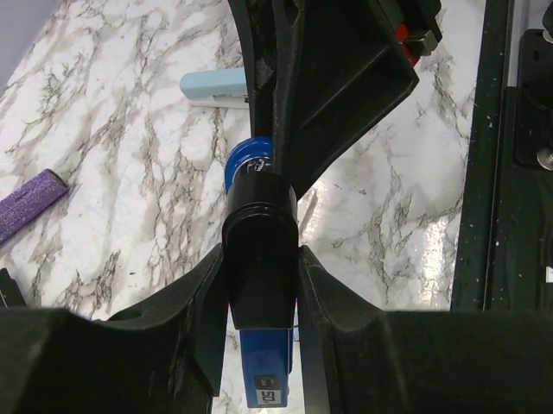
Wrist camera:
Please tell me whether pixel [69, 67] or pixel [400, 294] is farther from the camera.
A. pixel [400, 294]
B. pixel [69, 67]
B. pixel [69, 67]
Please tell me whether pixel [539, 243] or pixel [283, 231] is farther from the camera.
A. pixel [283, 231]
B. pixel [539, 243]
B. pixel [539, 243]
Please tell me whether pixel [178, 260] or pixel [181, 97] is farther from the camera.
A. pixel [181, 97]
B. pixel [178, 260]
A. pixel [181, 97]
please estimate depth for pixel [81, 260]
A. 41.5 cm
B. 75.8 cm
A. 41.5 cm
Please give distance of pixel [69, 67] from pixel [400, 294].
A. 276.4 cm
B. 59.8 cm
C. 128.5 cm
B. 59.8 cm
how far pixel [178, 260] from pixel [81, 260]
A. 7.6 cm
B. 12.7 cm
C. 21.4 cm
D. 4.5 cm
B. 12.7 cm
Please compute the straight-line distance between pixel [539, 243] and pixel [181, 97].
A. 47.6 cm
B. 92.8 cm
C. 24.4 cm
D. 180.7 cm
A. 47.6 cm
